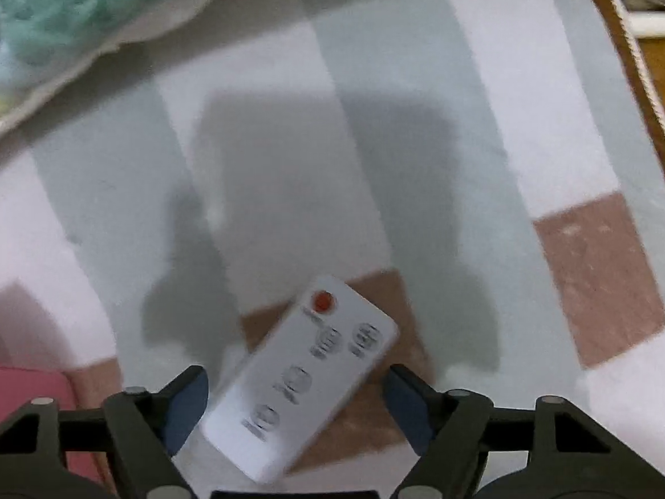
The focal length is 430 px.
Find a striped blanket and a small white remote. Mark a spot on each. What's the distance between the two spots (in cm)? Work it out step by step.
Striped blanket: pixel (417, 107), depth ≈ 16.1 cm
Small white remote: pixel (332, 336), depth ≈ 16.3 cm
Offset in the image plane ≈ 10.0 cm
Depth offset = 16.3 − 16.1 = 0.2 cm
Distance = √(offset in the image plane² + depth offset²) = √(10.0² + 0.2²) = 10.0 cm
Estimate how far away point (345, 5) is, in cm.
15.0
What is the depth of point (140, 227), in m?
0.175
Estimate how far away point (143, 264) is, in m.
0.179
